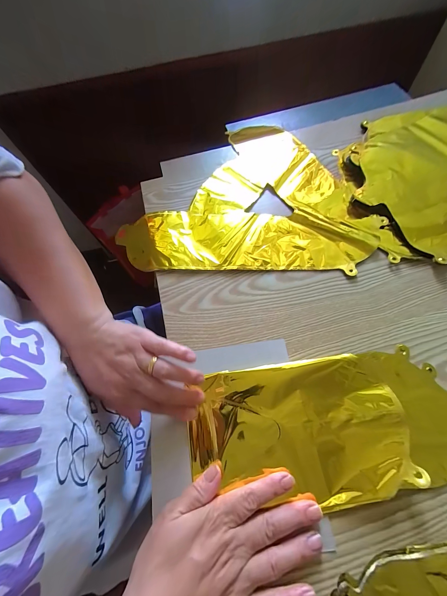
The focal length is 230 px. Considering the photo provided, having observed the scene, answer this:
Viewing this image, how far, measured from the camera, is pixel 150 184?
0.417 metres

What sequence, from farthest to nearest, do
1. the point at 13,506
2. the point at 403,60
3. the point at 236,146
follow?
the point at 403,60, the point at 236,146, the point at 13,506

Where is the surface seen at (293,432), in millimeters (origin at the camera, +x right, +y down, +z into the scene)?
(73, 140, 242)

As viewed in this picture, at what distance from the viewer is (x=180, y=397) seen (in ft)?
0.790

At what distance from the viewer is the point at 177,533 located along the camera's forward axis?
0.627ft

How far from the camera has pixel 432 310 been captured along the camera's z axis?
0.295 m

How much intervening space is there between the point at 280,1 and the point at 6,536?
1.086 metres

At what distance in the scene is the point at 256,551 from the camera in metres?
0.196

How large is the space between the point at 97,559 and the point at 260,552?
0.478ft

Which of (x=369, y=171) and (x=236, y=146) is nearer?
(x=369, y=171)

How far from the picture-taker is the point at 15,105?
66.7cm

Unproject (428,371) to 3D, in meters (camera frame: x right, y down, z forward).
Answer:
(0.232, 0.084, 0.263)

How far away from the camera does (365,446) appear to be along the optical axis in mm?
231

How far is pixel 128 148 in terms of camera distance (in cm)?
83.1

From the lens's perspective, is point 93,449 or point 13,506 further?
point 93,449

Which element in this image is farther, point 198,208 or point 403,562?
point 198,208

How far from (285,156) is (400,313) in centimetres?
33.5

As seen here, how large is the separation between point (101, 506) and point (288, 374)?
0.224 meters

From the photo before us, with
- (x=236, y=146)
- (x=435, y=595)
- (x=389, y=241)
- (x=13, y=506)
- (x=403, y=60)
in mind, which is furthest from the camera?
(x=403, y=60)

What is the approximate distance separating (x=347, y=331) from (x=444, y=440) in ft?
0.441

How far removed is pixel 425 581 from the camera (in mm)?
189

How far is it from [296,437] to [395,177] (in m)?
0.420

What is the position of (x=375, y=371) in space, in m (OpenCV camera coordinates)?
(0.170, 0.082, 0.260)
